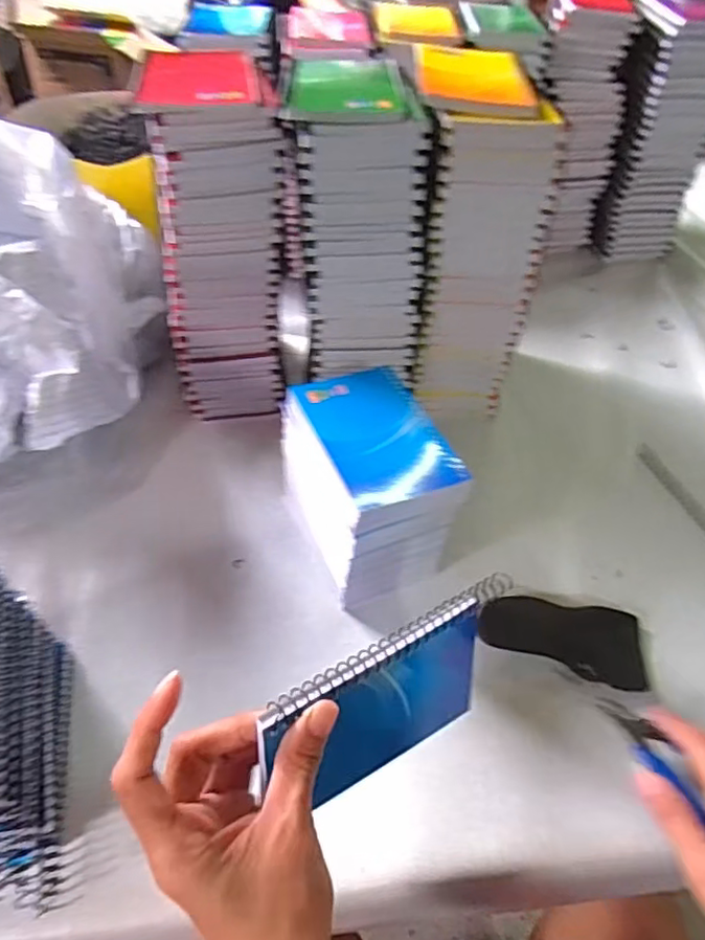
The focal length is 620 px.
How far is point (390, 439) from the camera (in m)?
0.42
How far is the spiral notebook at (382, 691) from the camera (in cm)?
31.2
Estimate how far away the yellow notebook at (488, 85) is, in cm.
46.8
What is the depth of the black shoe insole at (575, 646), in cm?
45.7
